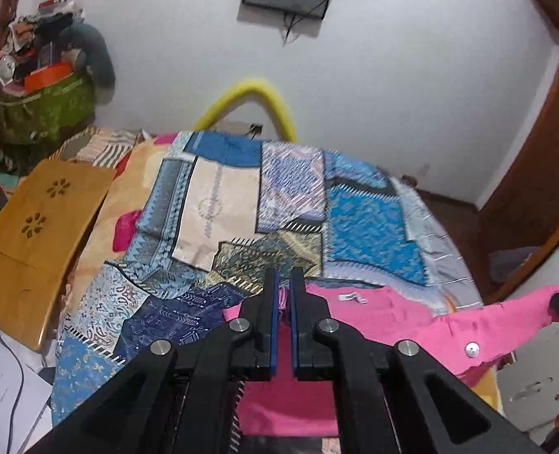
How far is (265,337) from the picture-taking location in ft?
0.26

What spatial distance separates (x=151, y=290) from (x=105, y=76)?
4.359 ft

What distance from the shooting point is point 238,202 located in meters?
0.57

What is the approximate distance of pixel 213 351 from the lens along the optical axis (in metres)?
0.07

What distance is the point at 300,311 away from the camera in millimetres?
93

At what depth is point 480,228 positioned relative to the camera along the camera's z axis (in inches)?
70.36

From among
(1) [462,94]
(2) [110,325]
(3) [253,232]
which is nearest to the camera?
(2) [110,325]

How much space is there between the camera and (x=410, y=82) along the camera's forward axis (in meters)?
1.18

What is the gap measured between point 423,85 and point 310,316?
64.32 inches

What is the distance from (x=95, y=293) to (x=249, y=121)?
1.25m

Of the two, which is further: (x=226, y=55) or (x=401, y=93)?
(x=401, y=93)

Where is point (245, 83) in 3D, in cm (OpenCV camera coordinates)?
(-18.1, -75.2, 119.1)

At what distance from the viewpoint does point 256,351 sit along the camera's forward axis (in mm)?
75

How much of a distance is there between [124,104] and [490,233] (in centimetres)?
295.5

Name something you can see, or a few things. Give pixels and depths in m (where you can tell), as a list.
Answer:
- patchwork bedspread [218, 209]: 0.554 m
- small pink knitted cardigan [388, 317]: 0.383 m
- cluttered green bag [44, 110]
- wooden lap desk [36, 242]

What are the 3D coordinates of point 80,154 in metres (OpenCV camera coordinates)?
(-0.658, -0.226, 0.624)

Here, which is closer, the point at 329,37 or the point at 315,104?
the point at 329,37

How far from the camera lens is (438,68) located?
108.4 cm
